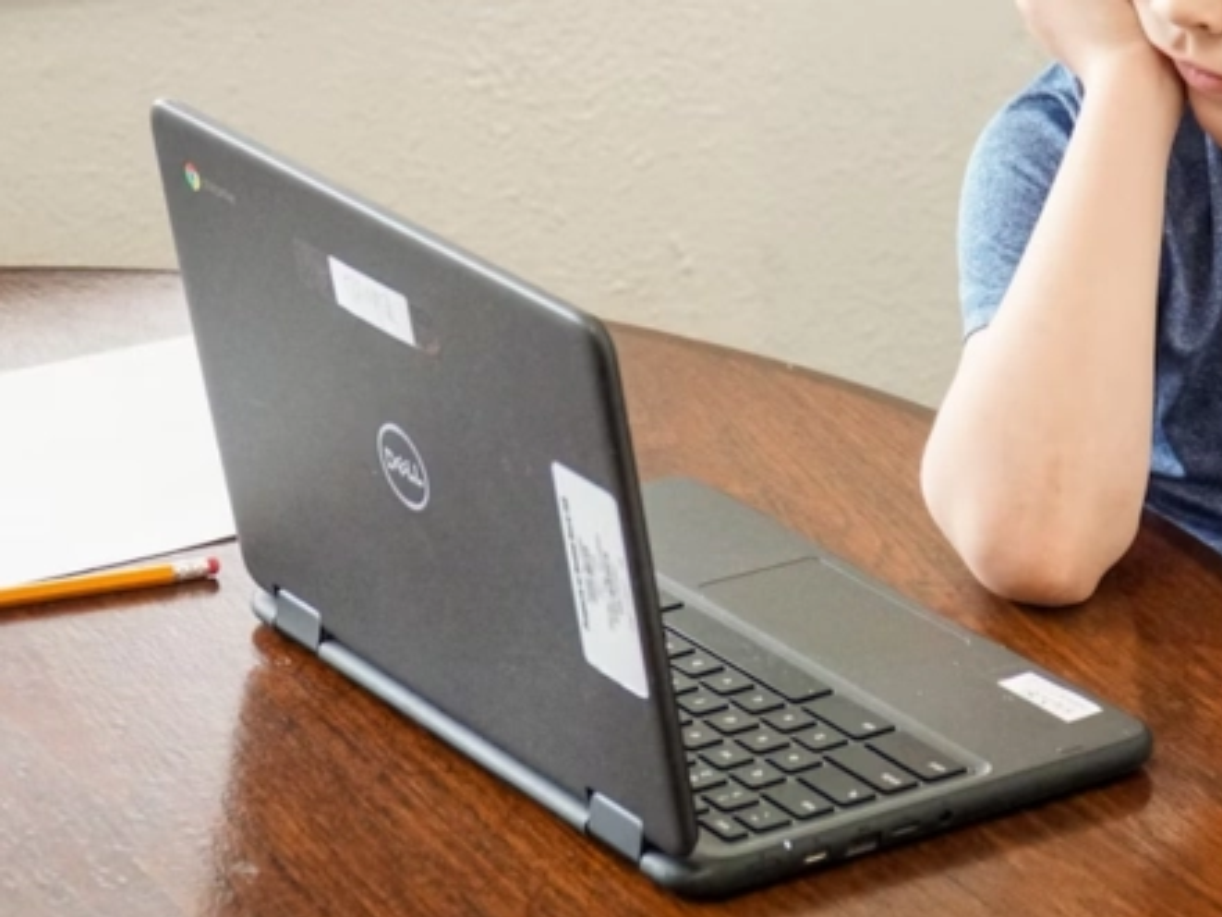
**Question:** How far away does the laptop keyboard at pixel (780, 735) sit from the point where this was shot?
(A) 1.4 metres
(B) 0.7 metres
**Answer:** (A) 1.4 metres

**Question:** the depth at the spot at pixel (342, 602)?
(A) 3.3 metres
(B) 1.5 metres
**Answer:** (B) 1.5 metres

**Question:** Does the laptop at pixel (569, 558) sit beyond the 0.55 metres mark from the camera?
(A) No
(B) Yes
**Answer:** (B) Yes

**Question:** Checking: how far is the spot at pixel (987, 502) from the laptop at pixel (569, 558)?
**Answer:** 0.3 metres

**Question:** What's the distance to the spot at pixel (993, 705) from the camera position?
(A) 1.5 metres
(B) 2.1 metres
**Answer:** (A) 1.5 metres

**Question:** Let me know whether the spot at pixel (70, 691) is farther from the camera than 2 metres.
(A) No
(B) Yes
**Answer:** (A) No

